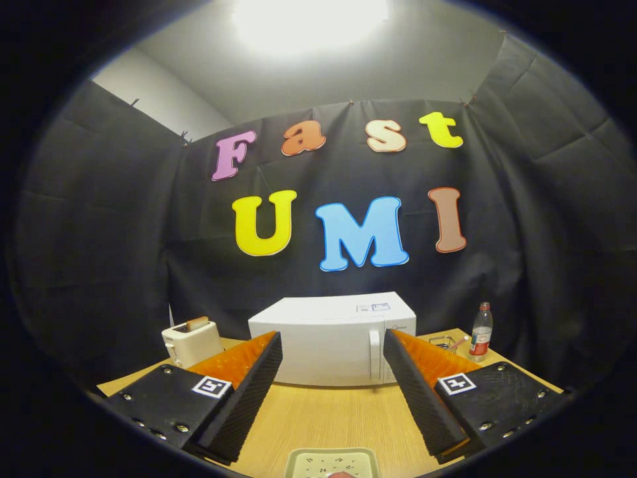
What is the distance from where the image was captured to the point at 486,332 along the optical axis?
1.271 feet

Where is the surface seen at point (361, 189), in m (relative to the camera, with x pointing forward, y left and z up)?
(0.858, -0.172, 0.234)

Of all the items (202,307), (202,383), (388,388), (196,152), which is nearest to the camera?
(202,383)

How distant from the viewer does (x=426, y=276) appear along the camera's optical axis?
741mm

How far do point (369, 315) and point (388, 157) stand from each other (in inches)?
29.76

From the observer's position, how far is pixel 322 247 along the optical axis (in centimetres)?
85.7

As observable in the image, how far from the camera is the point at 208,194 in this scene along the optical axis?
102.4cm

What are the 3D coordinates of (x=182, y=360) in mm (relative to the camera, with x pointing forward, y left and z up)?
(471, 438, -422)

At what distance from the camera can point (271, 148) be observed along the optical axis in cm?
100.7

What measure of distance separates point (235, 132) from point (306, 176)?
0.635 metres

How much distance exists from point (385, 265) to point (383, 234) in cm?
13.4

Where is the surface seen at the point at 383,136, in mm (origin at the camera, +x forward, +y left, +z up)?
(876, -292, 552)

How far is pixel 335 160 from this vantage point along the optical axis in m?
0.910

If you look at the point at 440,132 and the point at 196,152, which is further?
the point at 196,152

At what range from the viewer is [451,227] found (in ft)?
2.420

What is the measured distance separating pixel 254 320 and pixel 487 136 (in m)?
1.276

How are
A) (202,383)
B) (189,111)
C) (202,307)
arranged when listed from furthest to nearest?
(189,111) > (202,307) > (202,383)

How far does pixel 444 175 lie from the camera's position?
0.777 metres

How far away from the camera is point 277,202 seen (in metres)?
0.934

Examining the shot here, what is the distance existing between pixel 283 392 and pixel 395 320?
0.352m

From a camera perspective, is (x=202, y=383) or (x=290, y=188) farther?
(x=290, y=188)

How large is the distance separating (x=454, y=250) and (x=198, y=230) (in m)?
1.164

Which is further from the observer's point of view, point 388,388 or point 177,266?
point 177,266
